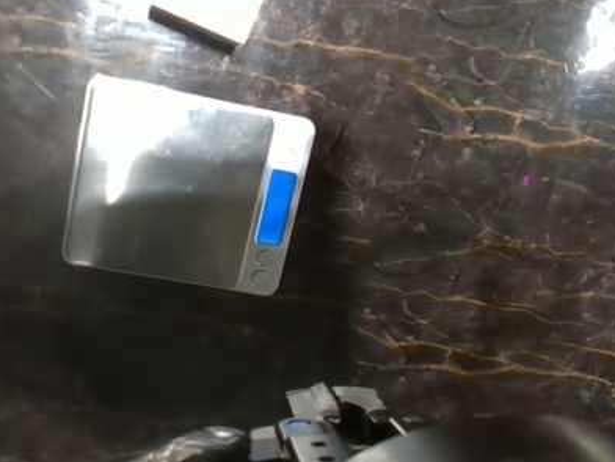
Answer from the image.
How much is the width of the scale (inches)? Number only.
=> 5.0
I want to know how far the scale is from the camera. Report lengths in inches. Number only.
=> 15.7
